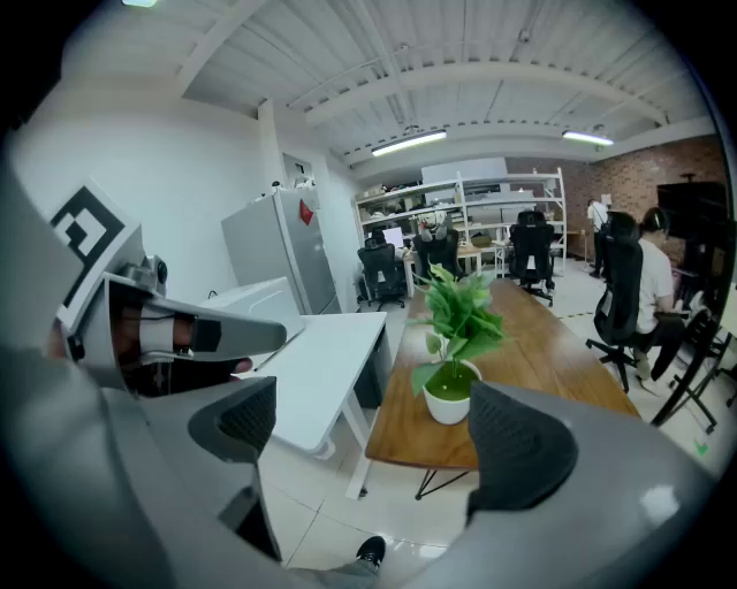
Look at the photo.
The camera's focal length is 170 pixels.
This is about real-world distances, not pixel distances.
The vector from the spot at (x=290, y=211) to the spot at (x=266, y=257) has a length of 0.317 metres.
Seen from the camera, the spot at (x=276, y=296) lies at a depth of 0.624 metres.
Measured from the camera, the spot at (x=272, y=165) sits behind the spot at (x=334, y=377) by 0.833 metres.
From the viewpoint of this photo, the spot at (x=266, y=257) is 0.959 metres away.
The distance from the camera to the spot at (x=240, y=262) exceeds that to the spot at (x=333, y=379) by 0.564 metres.
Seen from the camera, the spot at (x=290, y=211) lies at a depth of 0.939 metres.
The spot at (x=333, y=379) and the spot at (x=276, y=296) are 0.391 metres apart.
